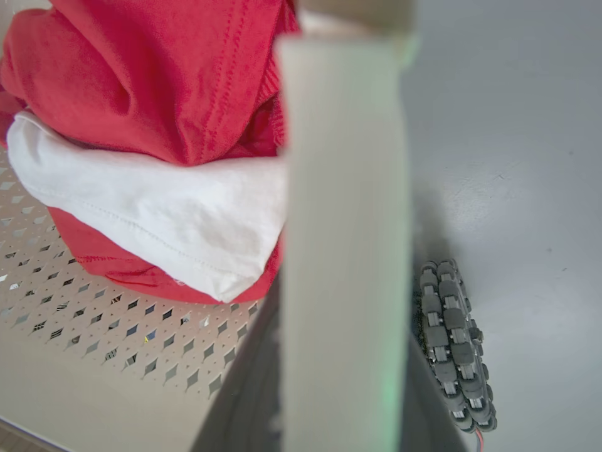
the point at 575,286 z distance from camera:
385 millimeters
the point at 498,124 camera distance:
323 millimeters
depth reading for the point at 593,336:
413 millimeters
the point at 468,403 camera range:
266 millimeters
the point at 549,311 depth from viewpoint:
415 millimeters
